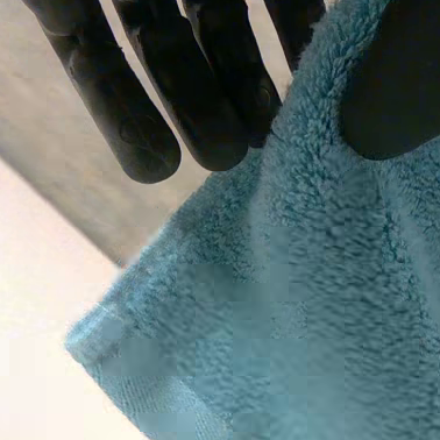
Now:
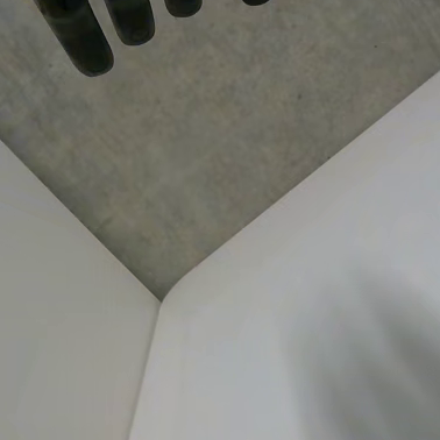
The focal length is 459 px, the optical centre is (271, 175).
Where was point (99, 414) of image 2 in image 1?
out of view
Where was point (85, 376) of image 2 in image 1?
out of view
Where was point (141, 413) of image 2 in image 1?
out of view
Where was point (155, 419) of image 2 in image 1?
out of view
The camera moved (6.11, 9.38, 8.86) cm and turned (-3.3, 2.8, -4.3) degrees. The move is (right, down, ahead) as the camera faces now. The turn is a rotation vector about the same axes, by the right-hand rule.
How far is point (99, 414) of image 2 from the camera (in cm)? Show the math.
Same point in image 1: out of view, so can't triangulate
Depth ≈ 41.8 cm
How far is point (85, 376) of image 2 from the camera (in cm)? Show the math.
Same point in image 1: out of view, so can't triangulate
Depth ≈ 43.6 cm
